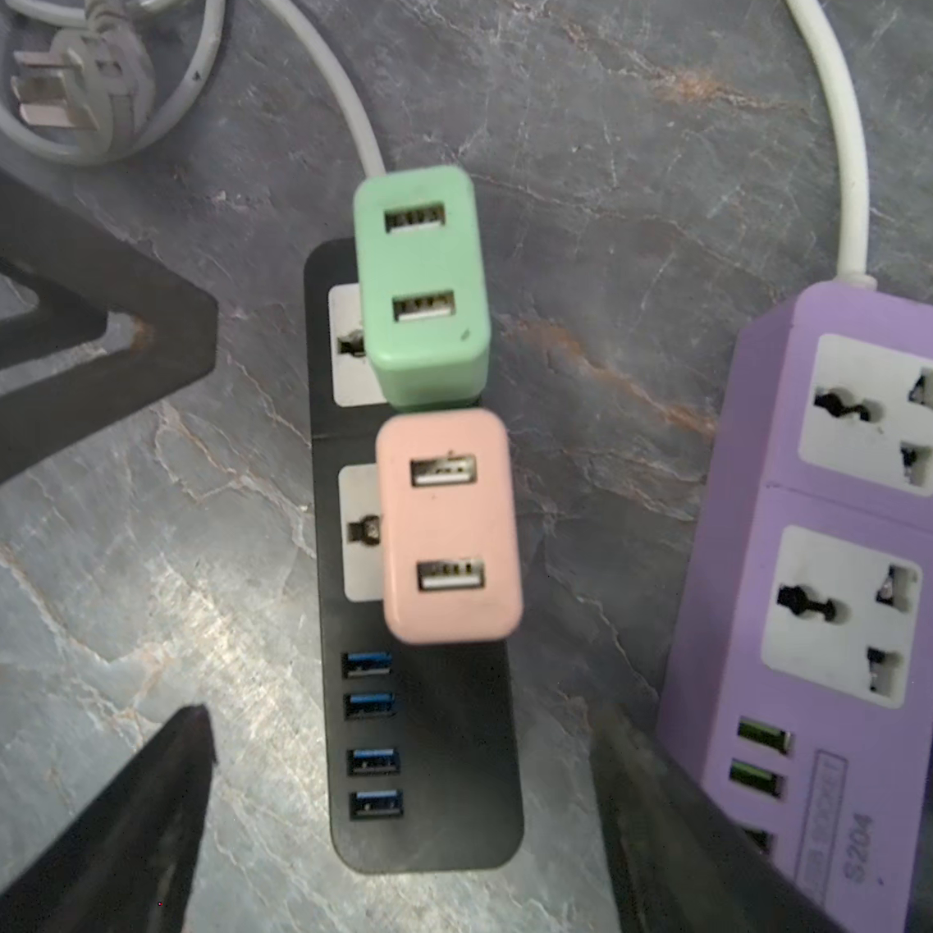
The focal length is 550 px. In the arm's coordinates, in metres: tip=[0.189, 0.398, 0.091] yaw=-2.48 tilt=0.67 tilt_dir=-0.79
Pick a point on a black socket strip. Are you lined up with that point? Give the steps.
Black socket strip: at (423, 835)
Spot straight below the gripper: (411, 671)
Error right in the image ≈ 0.003 m
Error up in the image ≈ -0.037 m
Image right, in the arm's axes = (cos(yaw), sin(yaw)) = (cos(-2.48), sin(-2.48)) = (-0.789, -0.614)
Image up, in the arm's axes = (-sin(yaw), cos(yaw)) = (0.614, -0.789)
Move = error right * image right + error up * image up = 0.003 * (-0.789, -0.614) + (-0.037) * (0.614, -0.789) = (-0.025, 0.027) m
Goal = tip + move = (0.189, 0.398) + (-0.025, 0.027) = (0.164, 0.425) m
Length of the move = sqrt((-0.025)^2 + 0.027^2) = 0.037 m
Lined up (within 0.02 m)? 0.037 >= 0.02, so no
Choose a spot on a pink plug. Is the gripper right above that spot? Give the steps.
Pink plug: at (448, 528)
Spot straight below the gripper: (411, 671)
Error right in the image ≈ 0.010 m
Error up in the image ≈ 0.033 m
Image right, in the arm's axes = (cos(yaw), sin(yaw)) = (cos(-2.48), sin(-2.48)) = (-0.789, -0.614)
Image up, in the arm's axes = (-sin(yaw), cos(yaw)) = (0.614, -0.789)
Move = error right * image right + error up * image up = 0.010 * (-0.789, -0.614) + 0.033 * (0.614, -0.789) = (0.012, -0.032) m
Goal = tip + move = (0.189, 0.398) + (0.012, -0.032) = (0.201, 0.366) m
Length of the move = sqrt(0.012^2 + (-0.032)^2) = 0.034 m
Lined up (within 0.02 m)? 0.034 >= 0.02, so no
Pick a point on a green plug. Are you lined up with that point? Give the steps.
Green plug: at (423, 290)
Spot straight below the gripper: (411, 671)
Error right in the image ≈ 0.007 m
Error up in the image ≈ 0.077 m
Image right, in the arm's axes = (cos(yaw), sin(yaw)) = (cos(-2.48), sin(-2.48)) = (-0.789, -0.614)
Image up, in the arm's axes = (-sin(yaw), cos(yaw)) = (0.614, -0.789)
Move = error right * image right + error up * image up = 0.007 * (-0.789, -0.614) + 0.077 * (0.614, -0.789) = (0.042, -0.065) m
Goal = tip + move = (0.189, 0.398) + (0.042, -0.065) = (0.231, 0.333) m
Length of the move = sqrt(0.042^2 + (-0.065)^2) = 0.077 m
Lined up (within 0.02 m)? 0.077 >= 0.02, so no
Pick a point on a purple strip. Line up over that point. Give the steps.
Purple strip: at (832, 546)
Spot straight below the gripper: (411, 671)
Error right in the image ≈ 0.107 m
Error up in the image ≈ 0.028 m
Image right, in the arm's axes = (cos(yaw), sin(yaw)) = (cos(-2.48), sin(-2.48)) = (-0.789, -0.614)
Image up, in the arm's axes = (-sin(yaw), cos(yaw)) = (0.614, -0.789)
Move = error right * image right + error up * image up = 0.107 * (-0.789, -0.614) + 0.028 * (0.614, -0.789) = (-0.067, -0.088) m
Goal = tip + move = (0.189, 0.398) + (-0.067, -0.088) = (0.122, 0.310) m
Length of the move = sqrt((-0.067)^2 + (-0.088)^2) = 0.111 m
Lined up before the move (within 0.02 m)? 0.111 >= 0.02, so no
